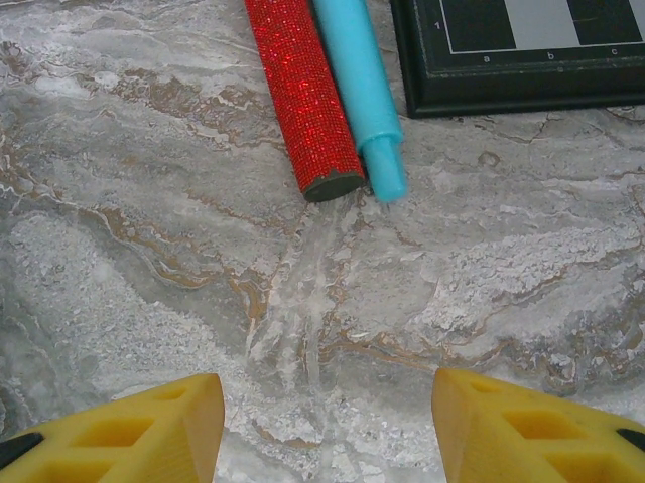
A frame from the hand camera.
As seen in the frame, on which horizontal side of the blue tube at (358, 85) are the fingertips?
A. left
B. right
A

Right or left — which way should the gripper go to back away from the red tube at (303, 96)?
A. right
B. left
A

